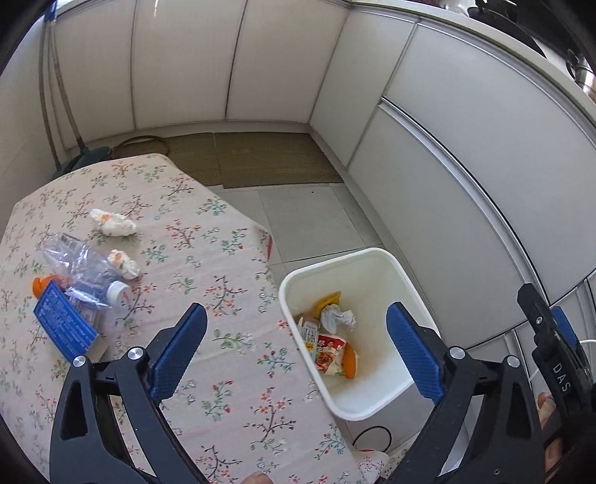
Which one's nearer, the floral table at (223, 297) or the white bin at (372, 298)?
The floral table
Report the point-to-point distance between the spot at (210, 246) and the white bin at (372, 298). Measure in metres. A rough figure will do.
0.32 m
how far is the floral table at (223, 297) from the crumpled paper ball at (337, 316) in real life
Measure in metres. A rough figure will do.
0.29 m
Given the crumpled paper ball at (337, 316) and the spot at (127, 224), return the one closer to the camera.
The spot at (127, 224)
If I'm looking through this camera, how far away is the spot at (424, 324)? Measure in metres. A rough figure will do.
0.32 m
So how far away from us is the spot at (210, 246) in this picture? Measure in metres. A rough figure will do.
0.30 m
What's the distance to the spot at (218, 368) from the camera position? Measure in metres. A rough figure will do.
0.22 m
